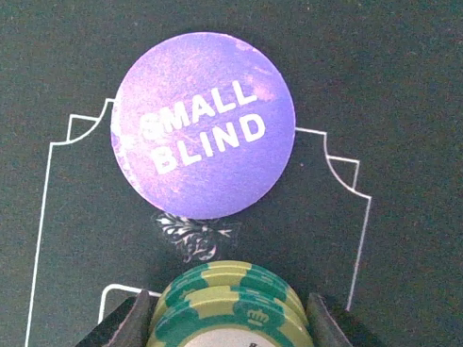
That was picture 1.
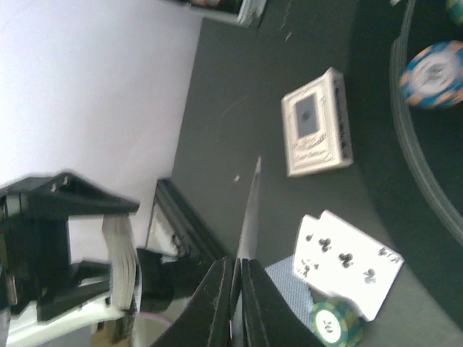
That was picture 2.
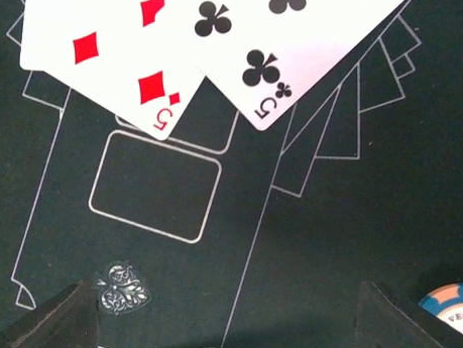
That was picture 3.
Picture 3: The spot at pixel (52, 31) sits 151 mm from the camera.
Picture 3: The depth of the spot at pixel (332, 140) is 150 mm.
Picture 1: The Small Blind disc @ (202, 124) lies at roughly 93 mm from the camera.
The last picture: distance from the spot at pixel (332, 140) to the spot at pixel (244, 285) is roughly 64 mm
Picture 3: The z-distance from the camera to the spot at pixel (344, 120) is 150 mm.
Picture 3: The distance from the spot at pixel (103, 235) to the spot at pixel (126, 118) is 46 mm.
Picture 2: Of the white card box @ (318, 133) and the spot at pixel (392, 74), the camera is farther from the white card box @ (318, 133).
